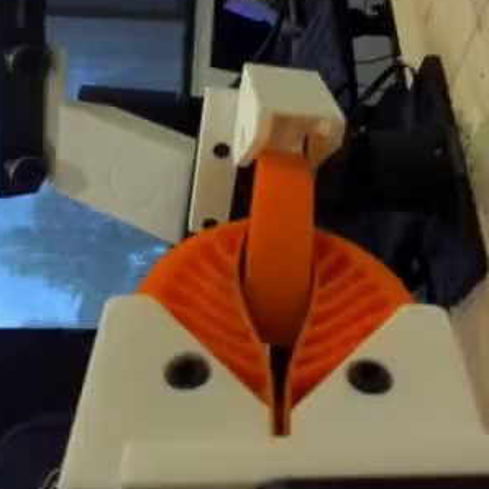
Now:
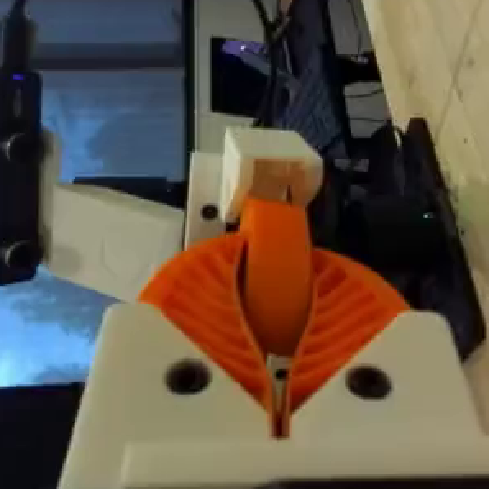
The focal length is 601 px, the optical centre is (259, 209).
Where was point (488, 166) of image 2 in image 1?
out of view
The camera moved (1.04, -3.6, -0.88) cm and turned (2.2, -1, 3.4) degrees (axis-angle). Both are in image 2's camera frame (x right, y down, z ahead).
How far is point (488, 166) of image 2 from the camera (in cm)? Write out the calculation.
Same point in image 1: out of view, so can't triangulate
Depth ≈ 38.2 cm
